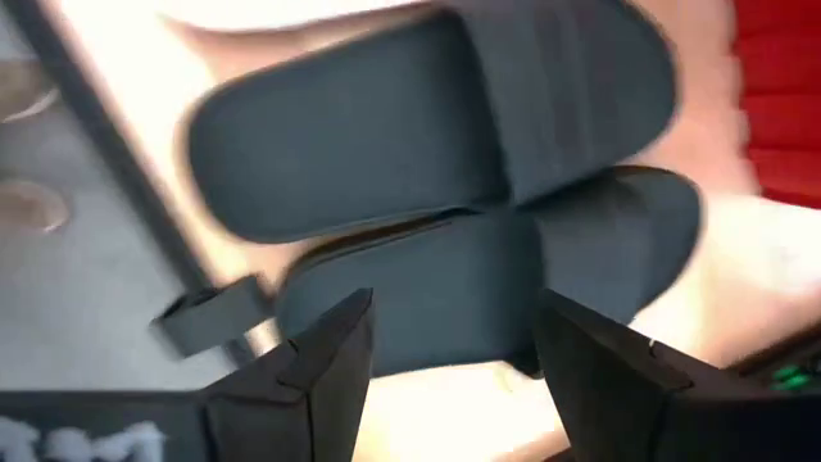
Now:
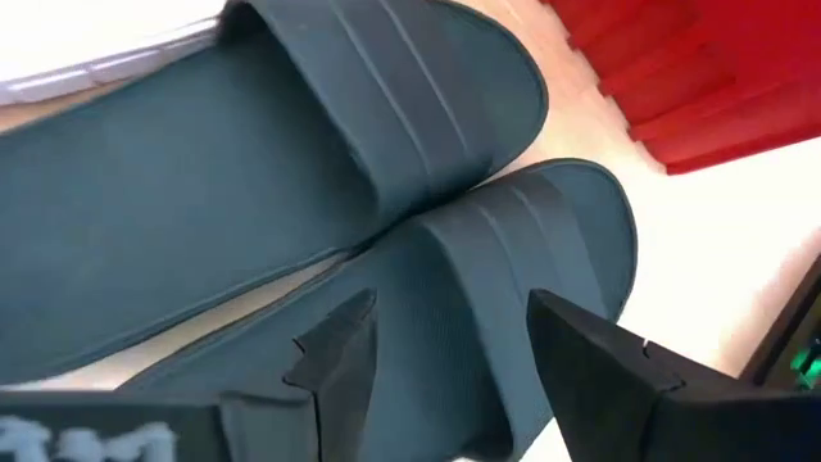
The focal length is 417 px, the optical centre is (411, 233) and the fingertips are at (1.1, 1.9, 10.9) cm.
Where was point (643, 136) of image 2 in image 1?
[756, 156]
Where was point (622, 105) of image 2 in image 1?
[752, 123]
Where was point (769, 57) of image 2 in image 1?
out of view
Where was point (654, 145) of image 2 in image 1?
[762, 168]
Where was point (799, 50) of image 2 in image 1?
out of view
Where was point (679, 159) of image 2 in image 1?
[777, 188]
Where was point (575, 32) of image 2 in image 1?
[743, 41]
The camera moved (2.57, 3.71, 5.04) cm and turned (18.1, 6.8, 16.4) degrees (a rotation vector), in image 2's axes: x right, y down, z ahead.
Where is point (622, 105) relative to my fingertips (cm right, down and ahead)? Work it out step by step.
Same point in image 1: (752, 123)
Lens distortion: small
Corrected for the turn = (752, 123) rotated by (-18.1, -6.8, -16.4) degrees = (640, 186)
Shift in y = 186 - 105 = 81 px
Pixels from centre = 186 - 233 = -47 px
Depth = (focal length * move down - pixels from centre * move ahead) / shift = (417 * 3.71 - (-47) * 5.04) / 81 = (1547.07 - (-236.88)) / 81 = 1783.95 / 81 = 22.0 cm
Right of the camera = (x - centre x) * depth / focal length = (622 - 411) * 22.0 / 417 = 11.1 cm
Down from the camera = (y - centre y) * depth / focal length = (105 - 233) * 22.0 / 417 = -6.8 cm
Offset = (right, down, depth) - fingertips = (11.1, -6.8, 22.0) - (1.1, 1.9, 10.9) = (10.0, -8.7, 11.1) cm
Is that point where the fingertips would close? no
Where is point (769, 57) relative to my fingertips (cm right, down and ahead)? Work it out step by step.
Same point in image 1: out of view, so can't triangulate
Depth by eye ~ 16.6 cm
Right of the camera ~ 14.4 cm
Down from the camera ~ -7.1 cm
Offset = (right, down, depth) - fingertips = (14.4, -7.1, 16.6) - (1.1, 1.9, 10.9) = (13.3, -9.0, 5.7) cm
Is that point where the fingertips would close? no
